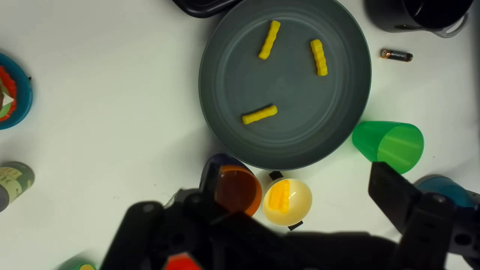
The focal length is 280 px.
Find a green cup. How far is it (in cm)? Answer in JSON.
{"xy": [399, 146], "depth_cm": 43.1}
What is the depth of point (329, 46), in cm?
40.6
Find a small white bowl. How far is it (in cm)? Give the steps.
Position in the image: (300, 200)
Endpoints: (278, 225), (293, 179)
Span in pixels = sqrt((293 - 278)**2 + (225 - 179)**2) = 48 px
Real span ~ 8.0 cm
Depth = focal length * real span / span in pixels = 280 * 8.0 / 48 = 46.7 cm
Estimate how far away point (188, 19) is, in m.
0.364
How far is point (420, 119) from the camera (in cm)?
48.5
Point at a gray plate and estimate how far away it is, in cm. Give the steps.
Position in the image: (289, 88)
Endpoints: (198, 85), (370, 85)
Span in pixels = 370 - 198 = 172 px
Real span ~ 25.1 cm
Depth = focal length * real span / span in pixels = 280 * 25.1 / 172 = 40.9 cm
